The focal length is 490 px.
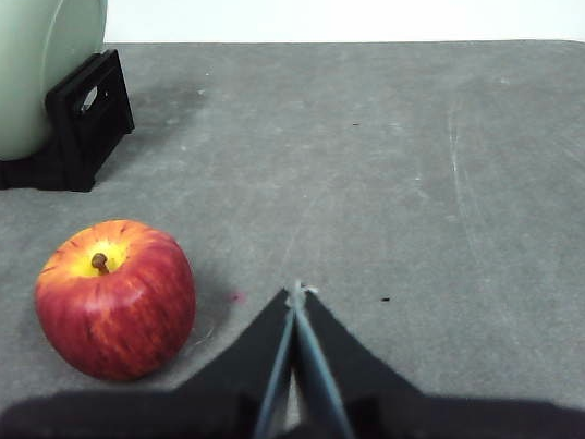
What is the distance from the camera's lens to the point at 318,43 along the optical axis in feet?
2.313

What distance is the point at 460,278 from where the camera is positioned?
0.303 m

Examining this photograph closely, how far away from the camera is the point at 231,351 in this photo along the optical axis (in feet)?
0.307

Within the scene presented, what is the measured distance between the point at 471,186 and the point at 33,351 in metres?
0.318

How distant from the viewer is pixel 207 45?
706 millimetres

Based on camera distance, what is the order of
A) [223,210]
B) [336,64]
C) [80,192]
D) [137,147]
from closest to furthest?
[223,210] → [80,192] → [137,147] → [336,64]

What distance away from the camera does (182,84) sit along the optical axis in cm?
58.1

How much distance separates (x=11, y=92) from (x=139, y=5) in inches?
16.50

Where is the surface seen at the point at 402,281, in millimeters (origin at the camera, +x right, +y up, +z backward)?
(68, -38, -303)

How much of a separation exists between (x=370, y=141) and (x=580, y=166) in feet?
0.578

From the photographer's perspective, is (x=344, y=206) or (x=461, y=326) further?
(x=344, y=206)

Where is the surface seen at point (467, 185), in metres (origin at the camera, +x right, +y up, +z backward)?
(0.140, 0.027, -0.388)

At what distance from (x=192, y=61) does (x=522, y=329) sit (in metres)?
0.531

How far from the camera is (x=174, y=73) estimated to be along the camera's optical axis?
0.609 meters

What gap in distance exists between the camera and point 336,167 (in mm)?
418

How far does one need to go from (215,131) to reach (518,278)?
304 millimetres

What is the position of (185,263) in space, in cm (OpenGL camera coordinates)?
(-5.3, -2.1, -24.4)

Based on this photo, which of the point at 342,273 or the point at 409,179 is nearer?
the point at 342,273

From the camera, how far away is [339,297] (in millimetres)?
293

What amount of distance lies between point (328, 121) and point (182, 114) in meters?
0.153

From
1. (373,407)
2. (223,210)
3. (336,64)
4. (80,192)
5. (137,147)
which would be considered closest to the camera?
(373,407)

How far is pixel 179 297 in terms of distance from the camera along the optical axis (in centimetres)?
23.2

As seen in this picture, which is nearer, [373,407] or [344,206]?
[373,407]
